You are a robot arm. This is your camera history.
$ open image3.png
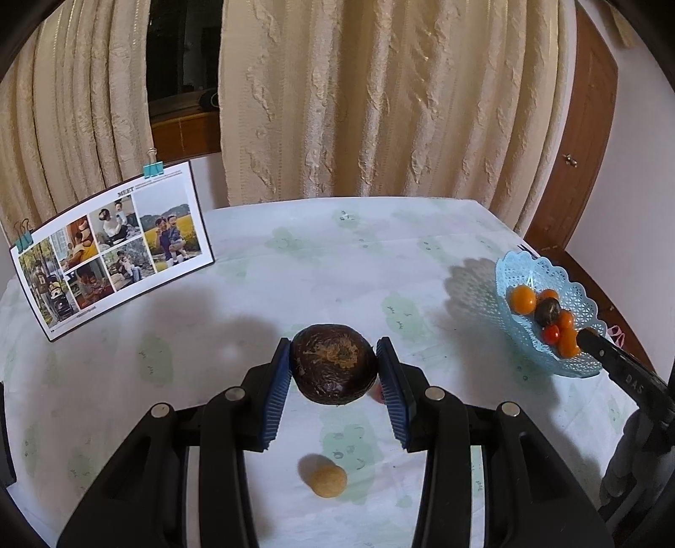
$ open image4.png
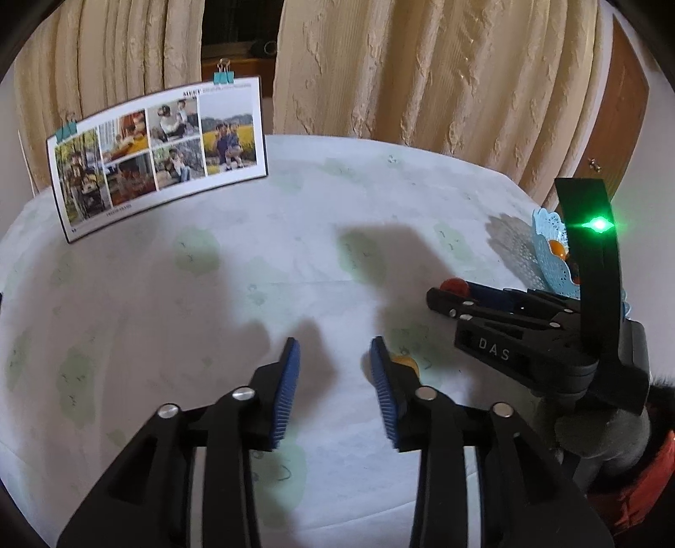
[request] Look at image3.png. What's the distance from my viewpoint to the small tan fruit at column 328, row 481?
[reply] 13.9 cm
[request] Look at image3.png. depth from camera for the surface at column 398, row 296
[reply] 30.8 cm
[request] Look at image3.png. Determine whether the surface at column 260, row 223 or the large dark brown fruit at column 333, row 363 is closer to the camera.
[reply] the large dark brown fruit at column 333, row 363
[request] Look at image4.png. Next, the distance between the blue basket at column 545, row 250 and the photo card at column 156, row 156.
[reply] 46.8 cm
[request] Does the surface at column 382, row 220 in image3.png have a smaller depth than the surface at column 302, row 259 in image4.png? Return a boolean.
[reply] false
